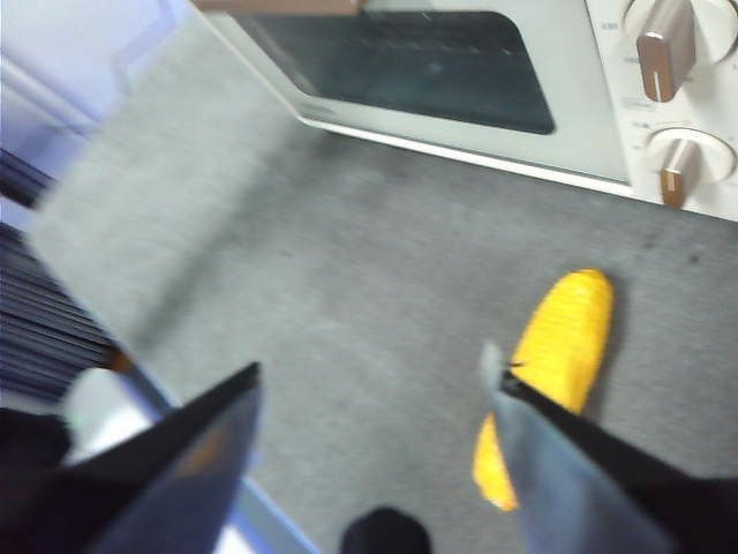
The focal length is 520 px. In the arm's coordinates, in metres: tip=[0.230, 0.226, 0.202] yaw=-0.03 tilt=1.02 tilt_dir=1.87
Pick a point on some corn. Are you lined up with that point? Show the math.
Corn: at (565, 346)
Going straight down, the gripper lands at: (538, 496)
Offset right in the image ≈ 0.032 m
Offset up in the image ≈ 0.066 m
Image right, in the arm's axes = (cos(yaw), sin(yaw)) = (cos(-0.03), sin(-0.03)) = (1.000, -0.030)
Image up, in the arm's axes = (-sin(yaw), cos(yaw)) = (0.030, 1.000)
Move = offset right × image right + offset up × image up = 0.032 × (1.000, -0.030) + 0.066 × (0.030, 1.000) = (0.034, 0.065) m
Goal = tip + move = (0.230, 0.226) + (0.034, 0.065) = (0.264, 0.291) m
Distance to move = √(0.034² + 0.065²) = 0.073 m
Lined up (within 0.02 m)? 0.073 ≥ 0.02, so no
